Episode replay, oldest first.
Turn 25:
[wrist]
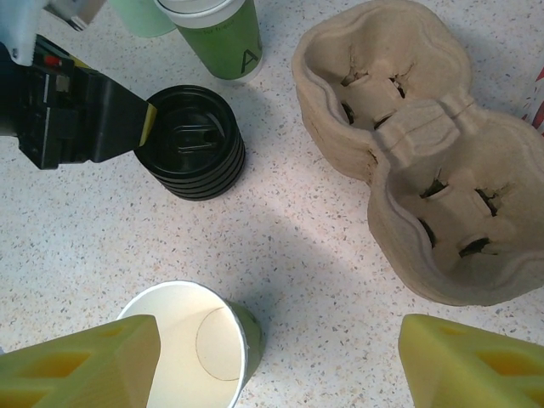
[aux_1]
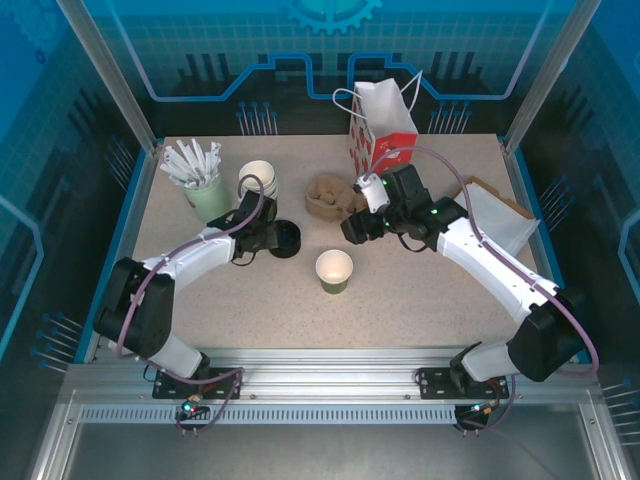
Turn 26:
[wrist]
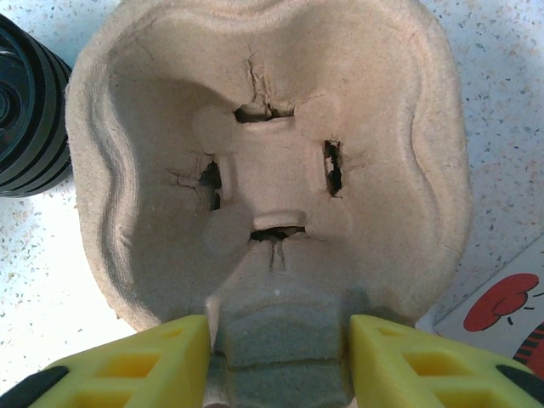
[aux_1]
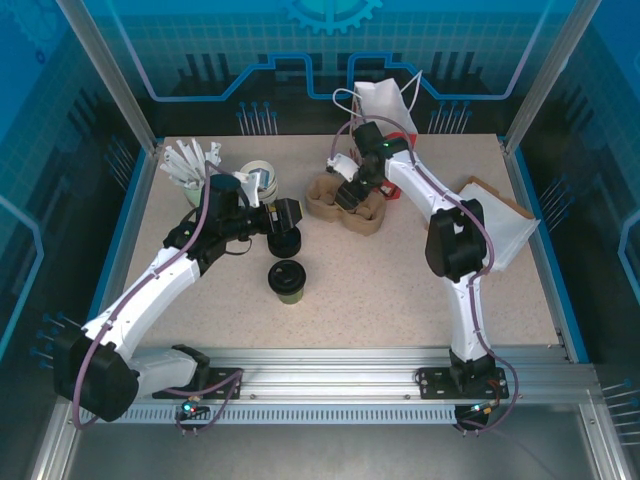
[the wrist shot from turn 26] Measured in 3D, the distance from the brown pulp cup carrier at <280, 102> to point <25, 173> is 5.3 inches.
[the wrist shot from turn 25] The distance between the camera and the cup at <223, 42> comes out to 11.9 inches.
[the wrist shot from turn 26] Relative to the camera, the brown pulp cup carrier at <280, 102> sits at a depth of 4.9 inches.
